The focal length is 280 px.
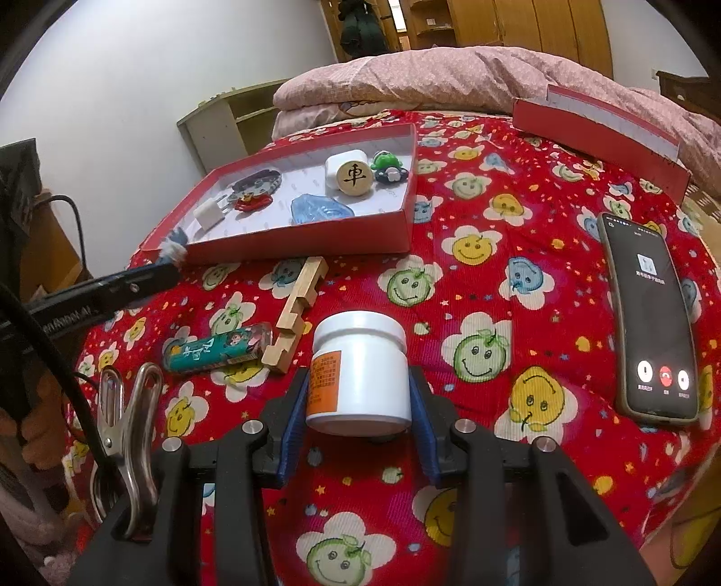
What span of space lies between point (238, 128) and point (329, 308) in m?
1.487

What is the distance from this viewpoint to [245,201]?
25.3 cm

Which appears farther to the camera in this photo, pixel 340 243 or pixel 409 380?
pixel 340 243

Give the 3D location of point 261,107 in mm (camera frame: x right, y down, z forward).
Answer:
(-626, -1222, 1340)

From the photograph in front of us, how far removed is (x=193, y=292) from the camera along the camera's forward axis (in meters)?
0.208

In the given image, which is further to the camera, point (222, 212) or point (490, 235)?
point (222, 212)

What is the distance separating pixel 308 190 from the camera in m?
0.255

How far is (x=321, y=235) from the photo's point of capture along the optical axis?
170 millimetres

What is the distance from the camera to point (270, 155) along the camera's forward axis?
301 mm

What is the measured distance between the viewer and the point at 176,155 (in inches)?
43.98

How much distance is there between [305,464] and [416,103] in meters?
0.790

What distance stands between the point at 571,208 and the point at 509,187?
0.182ft

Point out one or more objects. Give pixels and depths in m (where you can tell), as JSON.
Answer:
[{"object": "teal tube", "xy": [216, 352], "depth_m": 0.148}, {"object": "white jar", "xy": [361, 374], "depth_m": 0.092}, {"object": "phone", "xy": [649, 325]}, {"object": "red box lid", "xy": [600, 135]}, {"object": "metal clip", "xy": [131, 419]}]

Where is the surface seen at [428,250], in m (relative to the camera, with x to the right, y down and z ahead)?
(0.043, -0.034, 0.171)

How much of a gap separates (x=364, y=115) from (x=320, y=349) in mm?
780

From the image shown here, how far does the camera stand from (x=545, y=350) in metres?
0.107

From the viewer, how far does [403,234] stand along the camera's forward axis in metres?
0.161

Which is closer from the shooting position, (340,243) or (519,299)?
(519,299)
